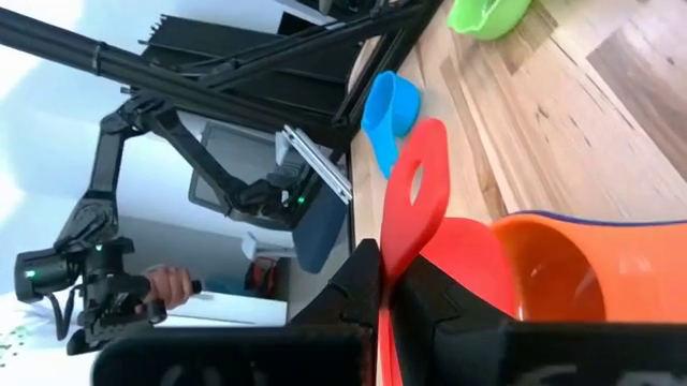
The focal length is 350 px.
### For this image, determine the depth of the orange cup at (558,280).
0.18 meters or so.

### From where the camera sits, does point (66,196) lie nearer than point (53,256)?
No.

### Point (8,118) is it farther from camera than point (26,36)?
Yes.

### How far into the scene is point (49,202), counting from the camera?
Depth: 2.91 meters.

### Estimate the distance from the camera to point (145,28).
Close to 2.68 meters.

### How far into the scene is point (54,196), counting from the camera?
Point (54,196) sits about 2.93 meters away.

### Judging from the image, how far is point (8,118) from point (26,36)?
Estimated: 2.90 meters.

### Please determine how far apart point (66,196) and the orange cup at (558,280) are.
It comes to 3.77 meters.

